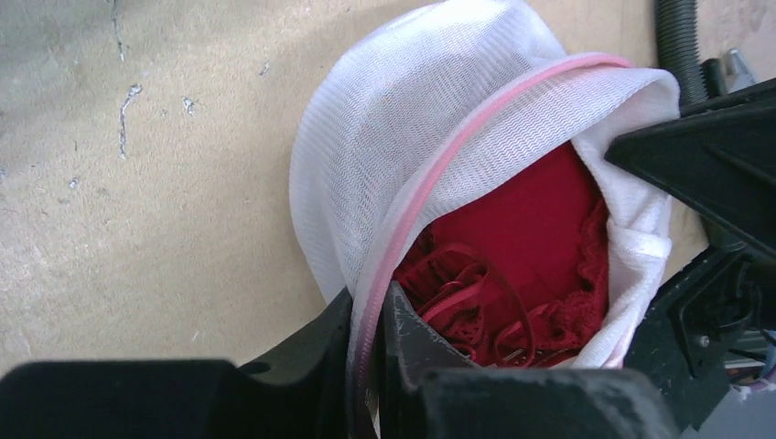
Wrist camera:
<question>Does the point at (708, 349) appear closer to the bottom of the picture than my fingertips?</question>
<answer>yes</answer>
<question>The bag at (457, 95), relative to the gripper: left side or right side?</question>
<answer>right</answer>
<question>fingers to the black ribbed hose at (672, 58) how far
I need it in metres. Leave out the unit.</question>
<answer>0.316</answer>
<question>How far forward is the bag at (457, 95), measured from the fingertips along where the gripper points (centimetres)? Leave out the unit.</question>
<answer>5.3</answer>
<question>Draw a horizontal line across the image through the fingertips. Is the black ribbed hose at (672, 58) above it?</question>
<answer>yes</answer>
